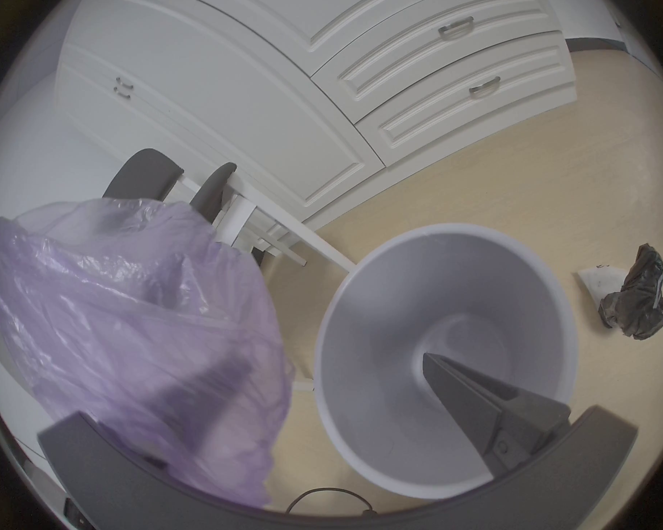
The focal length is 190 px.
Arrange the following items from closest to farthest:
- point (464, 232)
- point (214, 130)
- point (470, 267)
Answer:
point (464, 232) < point (470, 267) < point (214, 130)

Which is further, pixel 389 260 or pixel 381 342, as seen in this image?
pixel 381 342

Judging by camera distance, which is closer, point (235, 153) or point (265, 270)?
point (235, 153)

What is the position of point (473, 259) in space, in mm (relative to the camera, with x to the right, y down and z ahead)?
(138, -6, 156)

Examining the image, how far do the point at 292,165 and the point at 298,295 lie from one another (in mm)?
489

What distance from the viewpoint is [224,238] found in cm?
29.5

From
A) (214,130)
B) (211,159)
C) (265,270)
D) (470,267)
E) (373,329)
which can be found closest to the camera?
(470,267)

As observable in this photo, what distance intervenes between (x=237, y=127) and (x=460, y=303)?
0.750 meters

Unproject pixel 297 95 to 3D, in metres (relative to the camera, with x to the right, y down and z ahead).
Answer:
(-0.097, -0.473, 0.409)

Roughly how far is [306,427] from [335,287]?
16.52 inches

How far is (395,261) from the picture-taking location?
0.683 feet

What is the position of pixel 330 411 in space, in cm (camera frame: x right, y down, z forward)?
(-0.2, 14.1, 15.2)

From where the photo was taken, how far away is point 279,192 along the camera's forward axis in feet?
2.319

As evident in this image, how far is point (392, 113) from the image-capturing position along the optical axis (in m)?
0.429

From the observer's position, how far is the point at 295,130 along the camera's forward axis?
0.501 meters

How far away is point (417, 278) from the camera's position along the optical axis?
0.738 ft

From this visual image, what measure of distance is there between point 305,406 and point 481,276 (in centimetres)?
52.6

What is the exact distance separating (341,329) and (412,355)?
0.631 ft

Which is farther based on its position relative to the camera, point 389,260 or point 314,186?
point 314,186

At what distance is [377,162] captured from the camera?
22.41 inches

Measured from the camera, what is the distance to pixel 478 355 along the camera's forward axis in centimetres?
24.3

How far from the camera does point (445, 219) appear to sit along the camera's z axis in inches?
16.72

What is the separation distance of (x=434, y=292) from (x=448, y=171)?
1.506ft
